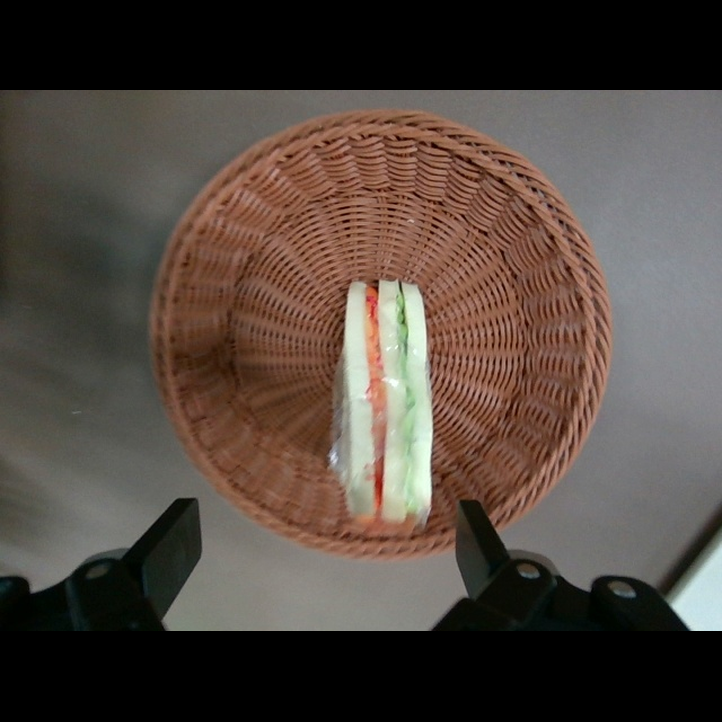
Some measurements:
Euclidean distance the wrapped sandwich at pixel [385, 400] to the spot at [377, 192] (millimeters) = 143
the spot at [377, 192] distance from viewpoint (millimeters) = 293
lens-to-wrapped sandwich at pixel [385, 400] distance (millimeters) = 252
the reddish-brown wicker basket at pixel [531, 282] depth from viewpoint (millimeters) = 288
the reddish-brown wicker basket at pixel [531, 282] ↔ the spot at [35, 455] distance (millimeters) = 435
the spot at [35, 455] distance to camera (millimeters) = 385
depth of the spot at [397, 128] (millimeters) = 242
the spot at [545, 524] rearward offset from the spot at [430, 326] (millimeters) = 52
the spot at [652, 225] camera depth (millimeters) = 294
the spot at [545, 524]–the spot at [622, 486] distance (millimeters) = 67
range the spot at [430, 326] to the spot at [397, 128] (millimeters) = 126
